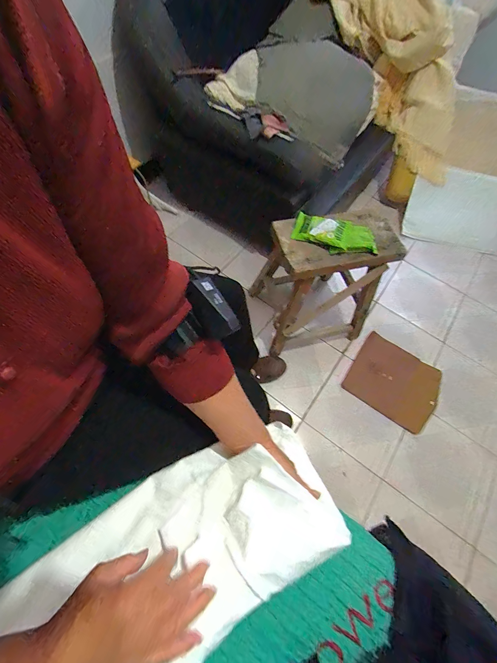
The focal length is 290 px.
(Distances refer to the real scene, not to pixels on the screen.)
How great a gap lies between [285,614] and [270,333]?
31.16 inches

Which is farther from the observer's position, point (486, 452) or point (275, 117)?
point (486, 452)

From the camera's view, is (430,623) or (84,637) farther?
(430,623)

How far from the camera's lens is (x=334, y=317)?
1107 mm

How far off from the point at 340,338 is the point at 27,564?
1018 millimetres

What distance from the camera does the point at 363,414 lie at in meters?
1.005

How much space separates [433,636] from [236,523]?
276mm

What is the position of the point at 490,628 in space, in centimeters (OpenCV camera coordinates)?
(29.9, 36.8, 35.5)

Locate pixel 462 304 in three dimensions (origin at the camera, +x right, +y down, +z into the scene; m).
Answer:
(0.958, -0.123, 1.282)

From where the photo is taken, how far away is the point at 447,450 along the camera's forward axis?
3.114 feet

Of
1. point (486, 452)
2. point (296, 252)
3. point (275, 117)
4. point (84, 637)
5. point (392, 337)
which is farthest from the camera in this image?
point (392, 337)

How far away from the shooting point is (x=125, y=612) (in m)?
0.280

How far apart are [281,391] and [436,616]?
0.677 meters

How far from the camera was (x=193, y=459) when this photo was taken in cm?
41.6

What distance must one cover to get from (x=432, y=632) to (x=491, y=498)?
2.568 feet

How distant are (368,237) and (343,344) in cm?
45.3

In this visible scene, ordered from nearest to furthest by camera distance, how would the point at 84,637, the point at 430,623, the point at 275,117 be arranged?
the point at 84,637, the point at 430,623, the point at 275,117

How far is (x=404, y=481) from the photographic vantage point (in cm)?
91.6

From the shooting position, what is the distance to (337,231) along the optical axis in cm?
76.4

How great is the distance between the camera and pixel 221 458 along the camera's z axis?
1.364 ft

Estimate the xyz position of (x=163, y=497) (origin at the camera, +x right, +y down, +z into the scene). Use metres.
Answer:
(-0.117, 0.229, 0.396)

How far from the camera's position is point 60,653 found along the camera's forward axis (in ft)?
0.837
